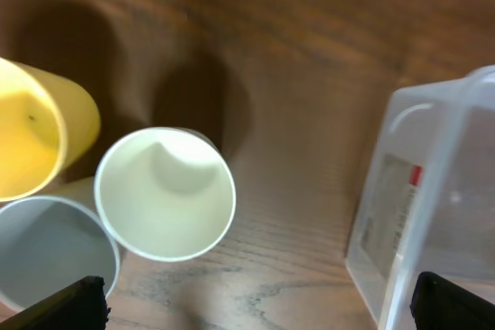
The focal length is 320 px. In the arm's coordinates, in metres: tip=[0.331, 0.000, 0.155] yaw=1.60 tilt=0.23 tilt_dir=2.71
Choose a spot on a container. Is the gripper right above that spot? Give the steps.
Container: pixel (462, 215)
Spot straight below the gripper: (234, 193)
Gap right in the picture ≈ 0.211 m
Gap up in the picture ≈ -0.049 m
Picture right, in the arm's axes = (cos(yaw), sin(yaw)) = (cos(1.60), sin(1.60)) = (-0.029, 1.000)
Picture up, in the arm's axes = (-sin(yaw), cos(yaw)) = (-1.000, -0.029)
Move = gap right * picture right + gap up * picture up = 0.211 * (-0.029, 1.000) + (-0.049) * (-1.000, -0.029) = (0.043, 0.212) m
Target = tip + move = (0.331, 0.000) + (0.043, 0.212) = (0.374, 0.212) m
Length of the move = sqrt(0.043^2 + 0.212^2) = 0.216 m
Lined up (within 0.02 m)? 0.216 >= 0.02, so no
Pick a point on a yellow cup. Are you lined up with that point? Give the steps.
Yellow cup: pixel (18, 121)
Spot straight below the gripper: (234, 193)
Gap right in the picture ≈ -0.147 m
Gap up in the picture ≈ 0.037 m
Picture right, in the arm's axes = (cos(yaw), sin(yaw)) = (cos(1.60), sin(1.60)) = (-0.029, 1.000)
Picture up, in the arm's axes = (-sin(yaw), cos(yaw)) = (-1.000, -0.029)
Move = gap right * picture right + gap up * picture up = -0.147 * (-0.029, 1.000) + 0.037 * (-1.000, -0.029) = (-0.033, -0.148) m
Target = tip + move = (0.331, 0.000) + (-0.033, -0.148) = (0.298, -0.148) m
Length of the move = sqrt((-0.033)^2 + (-0.148)^2) = 0.152 m
Lined up (within 0.02 m)? 0.152 >= 0.02, so no
